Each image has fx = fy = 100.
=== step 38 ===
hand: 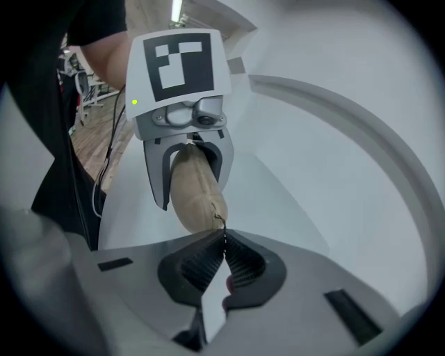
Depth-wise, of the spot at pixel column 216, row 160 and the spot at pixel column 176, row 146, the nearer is the spot at pixel column 176, row 146.
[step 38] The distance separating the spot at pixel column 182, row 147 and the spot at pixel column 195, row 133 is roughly 23 mm.
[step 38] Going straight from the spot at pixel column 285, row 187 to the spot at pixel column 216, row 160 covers 794 mm.
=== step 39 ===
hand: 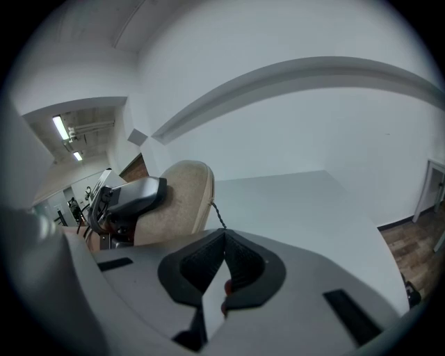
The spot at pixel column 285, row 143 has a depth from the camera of 673 mm.
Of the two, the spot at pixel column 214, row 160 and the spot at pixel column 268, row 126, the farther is the spot at pixel column 214, row 160.
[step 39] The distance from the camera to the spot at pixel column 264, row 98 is 619 mm.
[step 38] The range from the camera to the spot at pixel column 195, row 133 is 123 mm.
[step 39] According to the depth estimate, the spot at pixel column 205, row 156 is 1025 mm from the camera.
